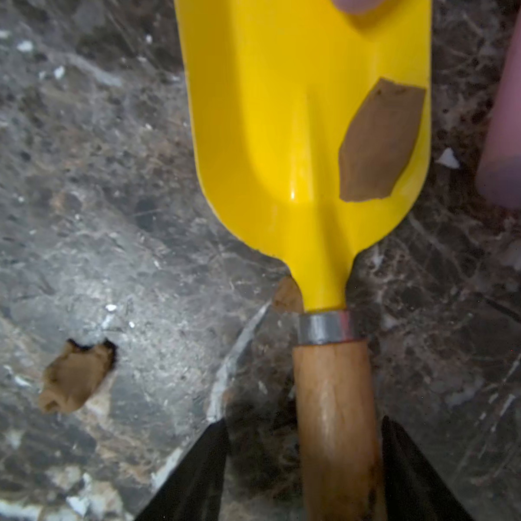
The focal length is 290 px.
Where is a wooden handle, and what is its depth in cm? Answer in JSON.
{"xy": [332, 371], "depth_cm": 7.8}
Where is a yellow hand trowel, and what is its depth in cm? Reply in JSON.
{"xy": [283, 62], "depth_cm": 9.3}
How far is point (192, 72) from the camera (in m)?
0.087
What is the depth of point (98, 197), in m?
0.094
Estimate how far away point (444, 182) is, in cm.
10.2
